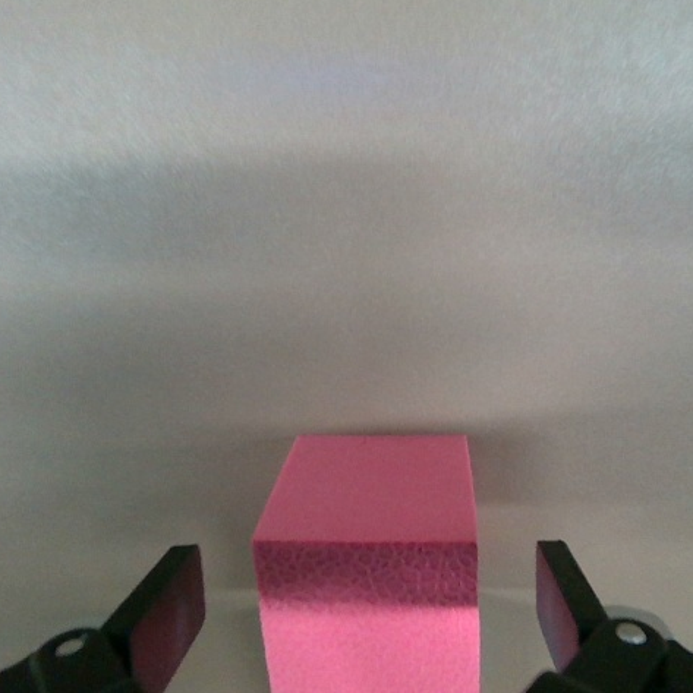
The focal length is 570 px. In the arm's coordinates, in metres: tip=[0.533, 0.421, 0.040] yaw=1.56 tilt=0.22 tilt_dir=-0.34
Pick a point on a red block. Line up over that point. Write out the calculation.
Red block: pixel (365, 556)
Where the gripper would land: (372, 550)
Error right in the image ≈ 0.001 m
Error up in the image ≈ 0.015 m
Image right, in the arm's axes = (cos(yaw), sin(yaw)) = (cos(1.56), sin(1.56)) = (0.011, 1.000)
Image up, in the arm's axes = (-sin(yaw), cos(yaw)) = (-1.000, 0.011)
Move = error right * image right + error up * image up = 0.001 * (0.011, 1.000) + 0.015 * (-1.000, 0.011) = (-0.015, 0.001) m
Target = tip + move = (0.533, 0.421) + (-0.015, 0.001) = (0.518, 0.422) m
Distance to move = sqrt((-0.015)^2 + 0.001^2) = 0.015 m
Lined up to begin with (within 0.02 m)? 0.015 < 0.02, so yes
